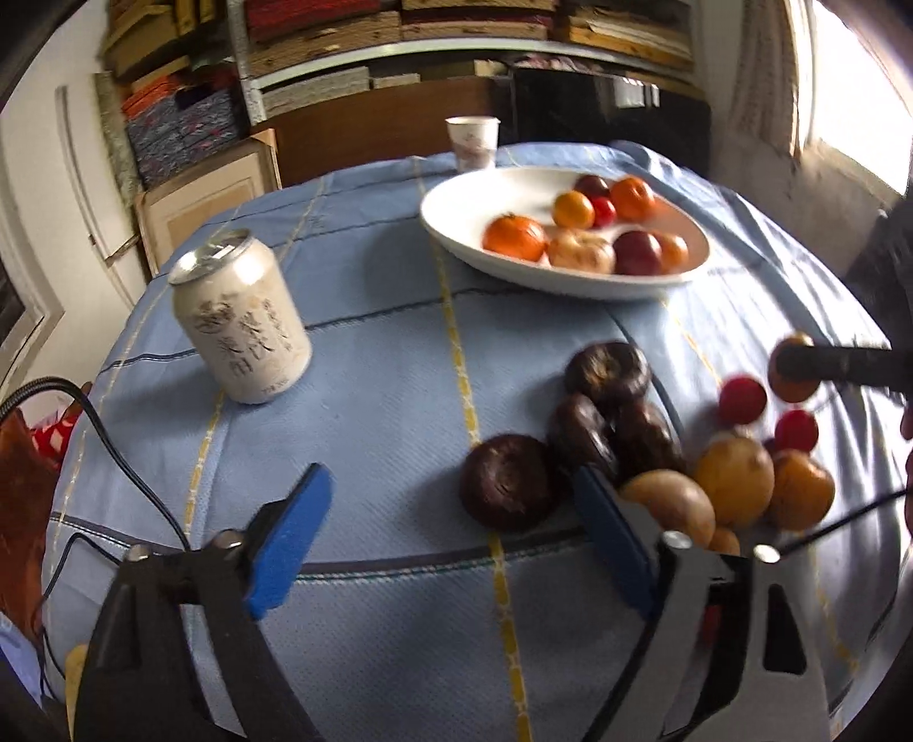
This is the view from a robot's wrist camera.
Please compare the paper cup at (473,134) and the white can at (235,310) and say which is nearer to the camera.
white can
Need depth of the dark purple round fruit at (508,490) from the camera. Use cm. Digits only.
12.8
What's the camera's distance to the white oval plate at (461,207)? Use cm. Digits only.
30.8
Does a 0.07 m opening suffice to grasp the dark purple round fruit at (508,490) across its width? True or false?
true
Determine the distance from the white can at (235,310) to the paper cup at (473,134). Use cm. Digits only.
40.9
